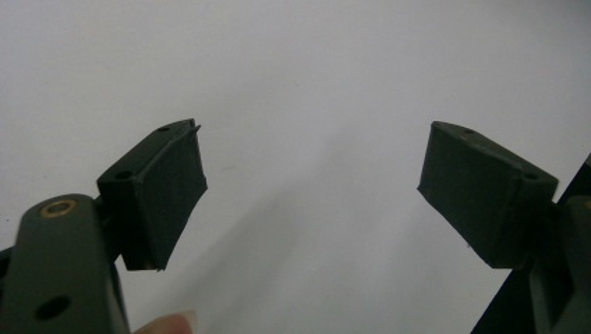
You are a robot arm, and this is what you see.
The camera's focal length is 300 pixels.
**How far is the surface at x=225, y=212 from me, looking through this camera (meters)? A rough figure will do.**
0.14

**How far away from the viewer does the surface at x=303, y=306 sit (meters)? A rough figure will do.**
0.13

**Checking: how far is the surface at x=294, y=230 from my camera right now (meters)? A rough figure will do.**
0.14

**From the camera's point of view, which is nearer: the surface at x=421, y=38 or the surface at x=89, y=41?**
surface at x=89, y=41

**Is the surface at x=135, y=77 more remote from the camera than the surface at x=432, y=159? Return a boolean.**
True

**Between the surface at x=294, y=230 and the surface at x=432, y=159, what's the distance (meters)? A rough figure will do.**
0.07

